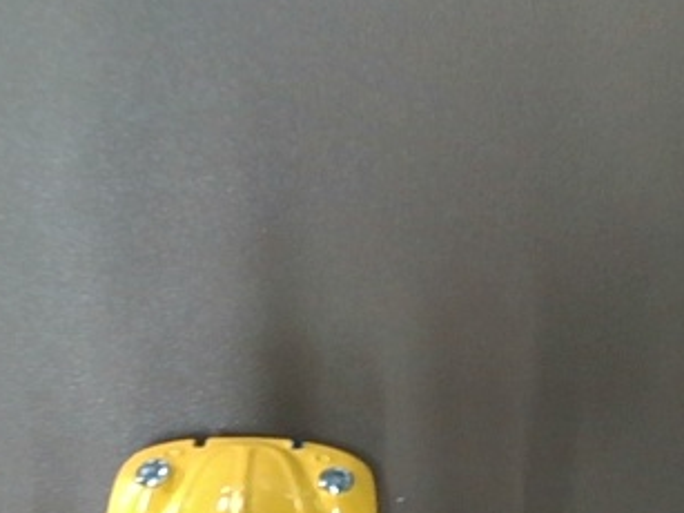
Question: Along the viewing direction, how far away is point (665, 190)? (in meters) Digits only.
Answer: 0.163

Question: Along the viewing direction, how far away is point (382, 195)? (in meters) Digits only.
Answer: 0.162

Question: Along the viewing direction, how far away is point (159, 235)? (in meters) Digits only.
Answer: 0.160

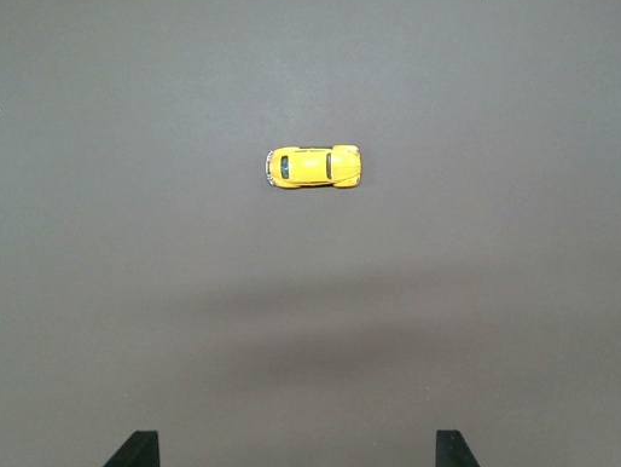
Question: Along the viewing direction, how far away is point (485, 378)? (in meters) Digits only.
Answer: 0.595

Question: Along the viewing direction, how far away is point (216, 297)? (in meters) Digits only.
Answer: 0.584

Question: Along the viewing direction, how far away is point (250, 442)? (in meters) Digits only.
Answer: 0.609

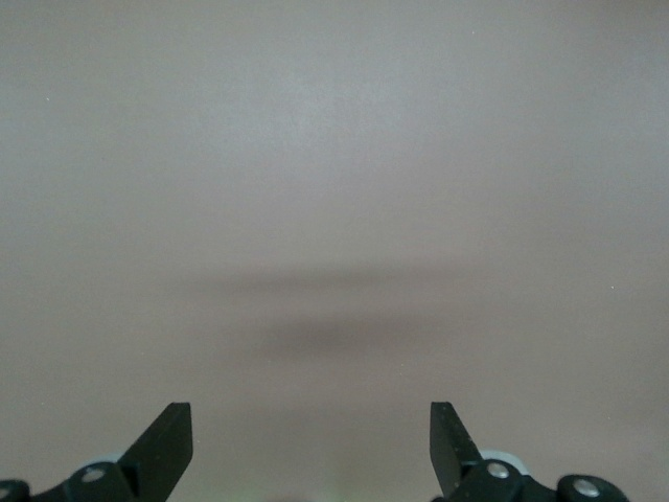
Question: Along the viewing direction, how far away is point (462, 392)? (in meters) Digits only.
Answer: 0.633

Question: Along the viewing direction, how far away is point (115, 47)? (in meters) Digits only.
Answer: 0.522

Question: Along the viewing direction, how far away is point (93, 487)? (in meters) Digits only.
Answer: 0.099

